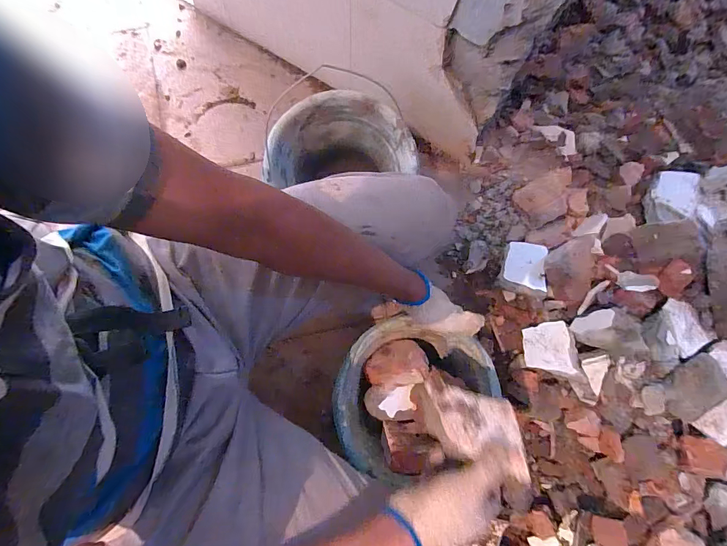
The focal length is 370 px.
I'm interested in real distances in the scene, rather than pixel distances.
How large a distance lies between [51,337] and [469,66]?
655mm

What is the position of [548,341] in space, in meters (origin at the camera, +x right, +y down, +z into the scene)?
(0.327, 0.122, 0.652)

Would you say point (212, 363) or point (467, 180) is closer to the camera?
point (212, 363)

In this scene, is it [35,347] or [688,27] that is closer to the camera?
[35,347]

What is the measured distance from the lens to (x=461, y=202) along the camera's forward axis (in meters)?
0.804

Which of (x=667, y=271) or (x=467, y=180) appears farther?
(x=467, y=180)

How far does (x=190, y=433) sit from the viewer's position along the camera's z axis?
1.375 feet

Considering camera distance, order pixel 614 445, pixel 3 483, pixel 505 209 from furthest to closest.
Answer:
pixel 505 209 → pixel 614 445 → pixel 3 483

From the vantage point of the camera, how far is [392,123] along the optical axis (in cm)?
66.9

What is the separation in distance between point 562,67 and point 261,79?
26.89 inches

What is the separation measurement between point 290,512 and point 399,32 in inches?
28.29

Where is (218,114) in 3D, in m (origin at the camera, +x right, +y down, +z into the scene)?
(-0.330, -0.361, 0.836)

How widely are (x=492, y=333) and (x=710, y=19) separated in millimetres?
864

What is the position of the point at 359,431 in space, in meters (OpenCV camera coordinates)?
(-0.007, 0.262, 0.607)

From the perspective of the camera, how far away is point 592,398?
1.988 ft

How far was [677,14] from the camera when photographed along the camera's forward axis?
83.1 centimetres

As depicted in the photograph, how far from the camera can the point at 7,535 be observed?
24.0 cm

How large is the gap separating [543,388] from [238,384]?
0.514m

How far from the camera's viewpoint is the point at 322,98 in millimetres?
658

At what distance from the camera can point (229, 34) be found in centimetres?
84.8

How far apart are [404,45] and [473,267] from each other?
430 mm

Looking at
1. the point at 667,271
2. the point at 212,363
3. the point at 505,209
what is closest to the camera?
the point at 212,363

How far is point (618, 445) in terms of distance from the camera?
0.550 m
